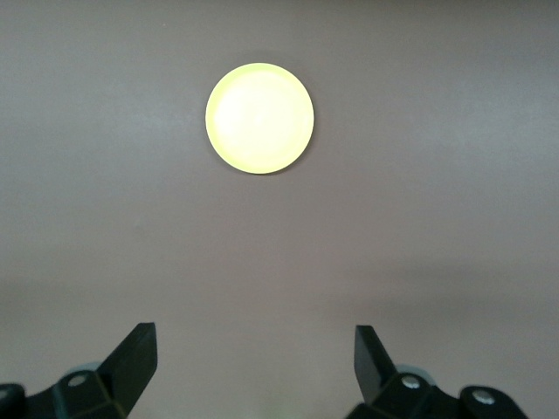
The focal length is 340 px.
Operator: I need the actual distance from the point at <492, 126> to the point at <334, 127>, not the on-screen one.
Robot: 27.2cm
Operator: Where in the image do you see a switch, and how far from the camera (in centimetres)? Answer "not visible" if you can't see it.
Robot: not visible
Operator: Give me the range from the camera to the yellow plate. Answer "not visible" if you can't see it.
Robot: 58.9cm
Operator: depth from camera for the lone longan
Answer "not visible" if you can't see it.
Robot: not visible
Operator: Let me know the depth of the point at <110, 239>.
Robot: 62.8cm
